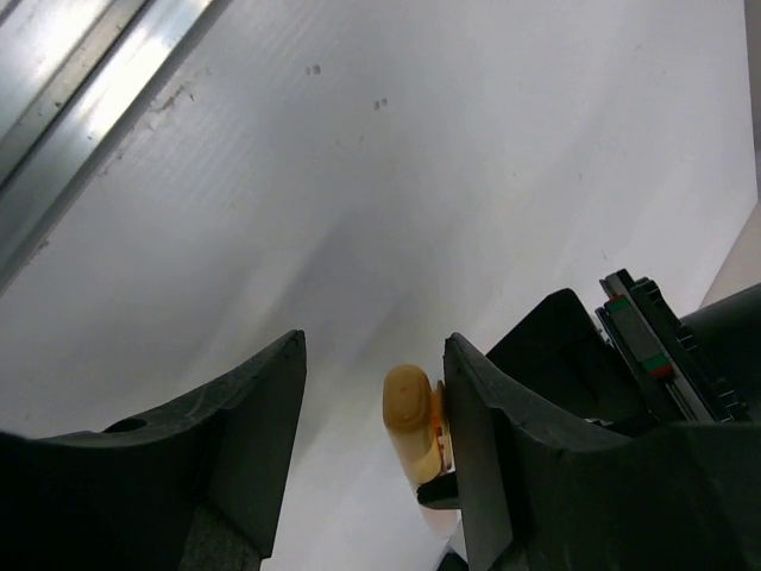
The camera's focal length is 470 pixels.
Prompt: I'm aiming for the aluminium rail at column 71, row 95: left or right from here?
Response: Confirmed: left.

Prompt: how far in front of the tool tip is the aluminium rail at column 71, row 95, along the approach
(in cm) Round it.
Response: It's 8 centimetres.

